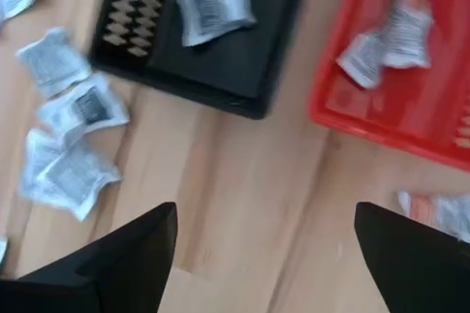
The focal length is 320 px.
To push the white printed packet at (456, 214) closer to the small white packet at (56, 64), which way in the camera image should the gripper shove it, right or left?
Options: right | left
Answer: left
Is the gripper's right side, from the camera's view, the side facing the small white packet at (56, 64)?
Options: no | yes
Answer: no
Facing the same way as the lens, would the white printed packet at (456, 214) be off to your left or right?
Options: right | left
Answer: right
